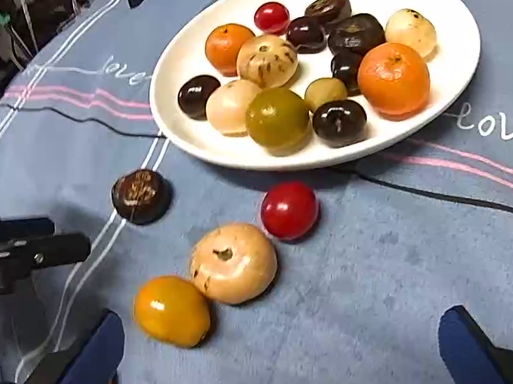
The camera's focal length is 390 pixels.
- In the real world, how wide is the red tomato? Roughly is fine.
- ~3 centimeters
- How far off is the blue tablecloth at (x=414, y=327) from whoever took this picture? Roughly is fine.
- ~17 centimeters
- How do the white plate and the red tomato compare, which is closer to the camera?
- The red tomato
